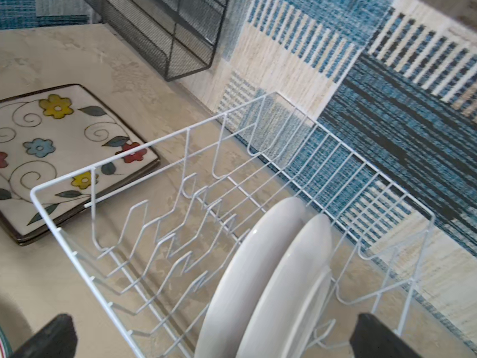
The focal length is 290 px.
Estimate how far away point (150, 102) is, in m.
0.610
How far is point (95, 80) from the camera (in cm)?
59.8
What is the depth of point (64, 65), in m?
0.598
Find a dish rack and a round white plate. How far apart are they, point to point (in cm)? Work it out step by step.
Dish rack: at (150, 251), depth: about 39.2 cm
Round white plate: at (254, 262), depth: about 22.2 cm
Gap across the image: about 12.5 cm
Depth gap = 39.2 - 22.2 = 17.0 cm
Straight-line distance = sqrt(gap across the image^2 + depth gap^2) = sqrt(12.5^2 + 17.0^2) = 21.1 cm
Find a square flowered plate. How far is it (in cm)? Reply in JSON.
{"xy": [14, 141], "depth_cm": 39.4}
